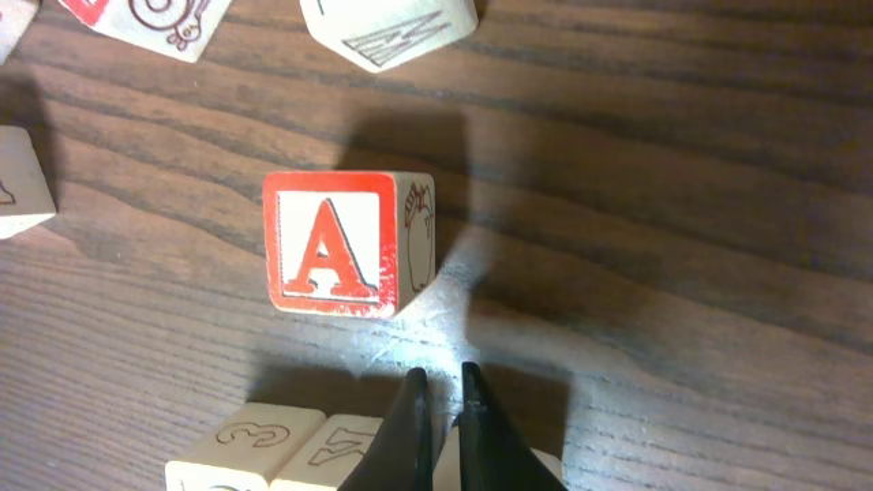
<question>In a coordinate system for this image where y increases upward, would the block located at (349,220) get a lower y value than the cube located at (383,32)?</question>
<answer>Yes.</answer>
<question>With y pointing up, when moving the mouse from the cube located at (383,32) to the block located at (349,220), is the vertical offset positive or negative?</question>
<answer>Negative.</answer>
